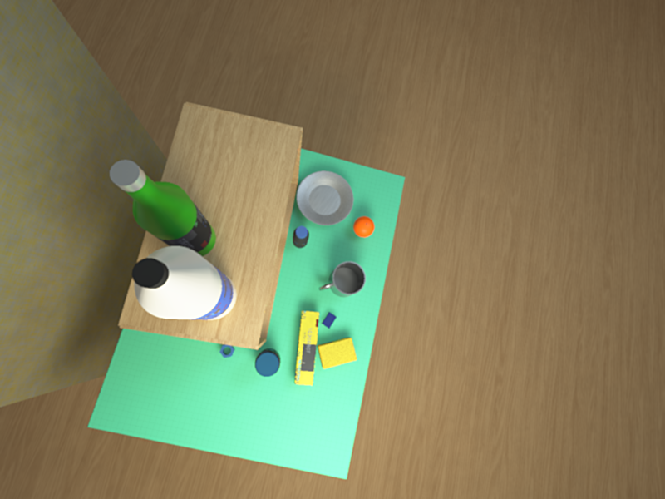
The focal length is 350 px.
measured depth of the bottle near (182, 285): 15.1 inches
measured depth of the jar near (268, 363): 32.5 inches
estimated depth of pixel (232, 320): 25.3 inches
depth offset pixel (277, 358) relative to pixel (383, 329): -30.1 inches
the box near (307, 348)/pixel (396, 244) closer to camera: the box near (307, 348)
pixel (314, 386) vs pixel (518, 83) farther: pixel (518, 83)
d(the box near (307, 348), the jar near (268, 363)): 4.7 inches
